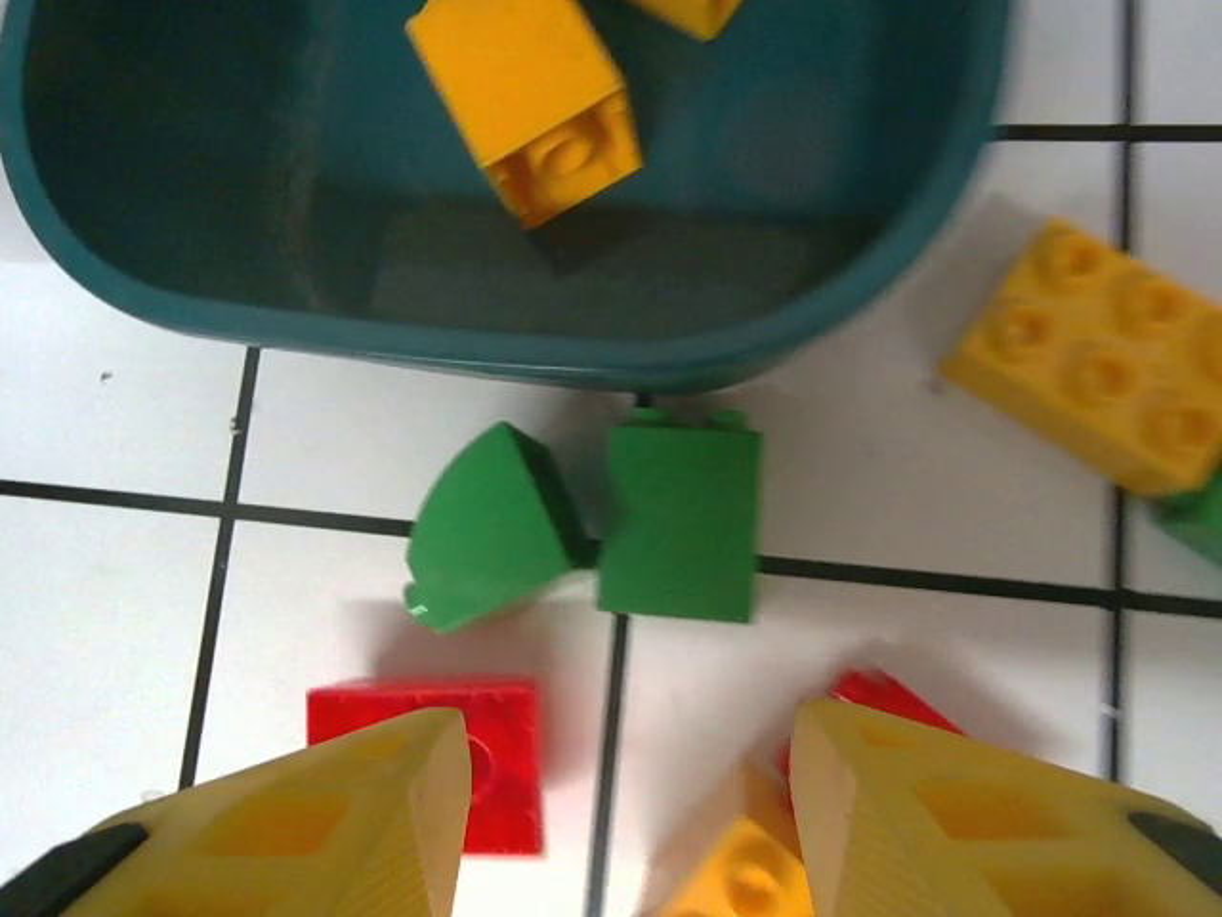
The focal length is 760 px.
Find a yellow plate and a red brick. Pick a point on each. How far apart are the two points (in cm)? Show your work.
Yellow plate: at (1079, 362), depth ≈ 13.9 cm
Red brick: at (508, 761), depth ≈ 14.4 cm
Gap in the image plane ≈ 13.1 cm
Depth gap = 14.4 - 13.9 = 0.5 cm
Straight-line distance = √(gap in the image plane² + depth gap²) = √(13.1² + 0.5²) = 13.1 cm
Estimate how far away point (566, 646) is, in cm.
16.7
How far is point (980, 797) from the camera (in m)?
0.070
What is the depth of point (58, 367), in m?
0.198
